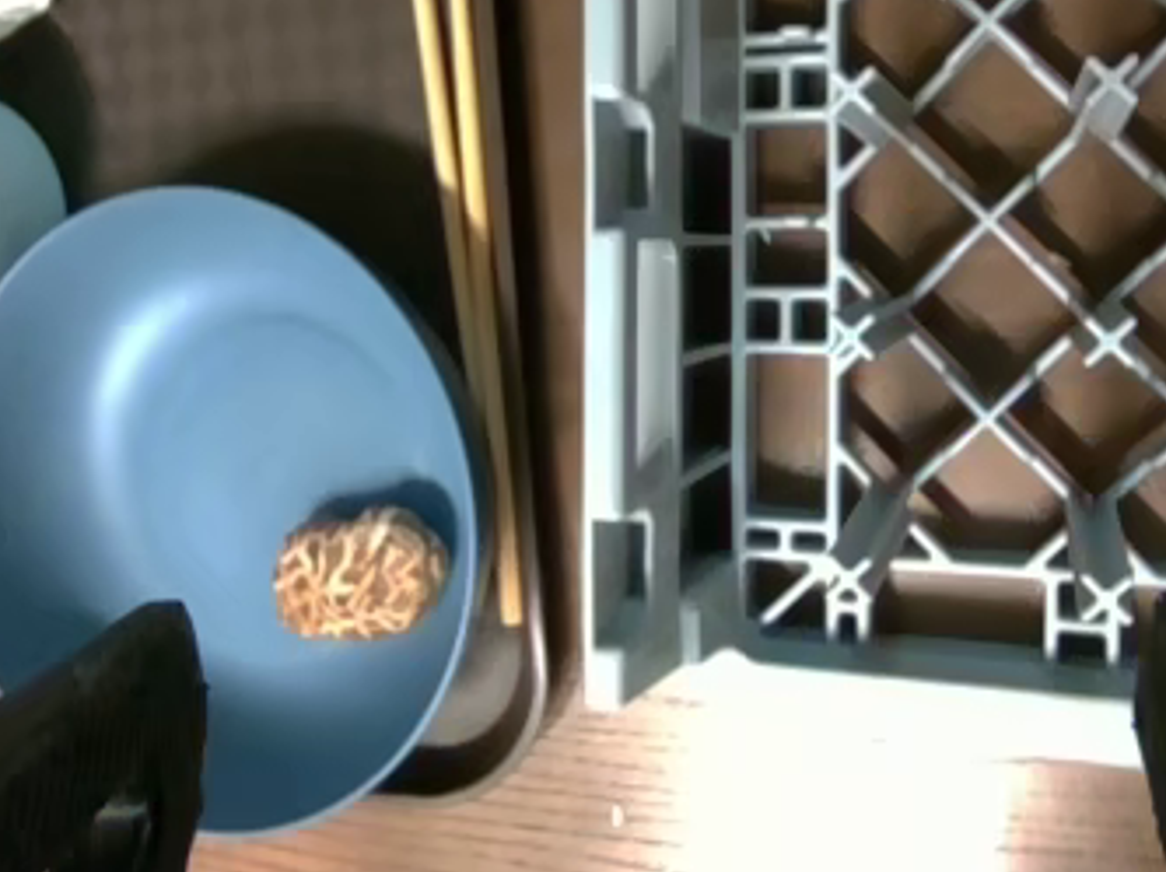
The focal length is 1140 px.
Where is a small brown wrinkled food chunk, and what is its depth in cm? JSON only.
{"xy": [358, 579], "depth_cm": 35.8}
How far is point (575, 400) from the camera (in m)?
0.363
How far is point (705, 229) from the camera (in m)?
0.324
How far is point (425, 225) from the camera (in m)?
0.375
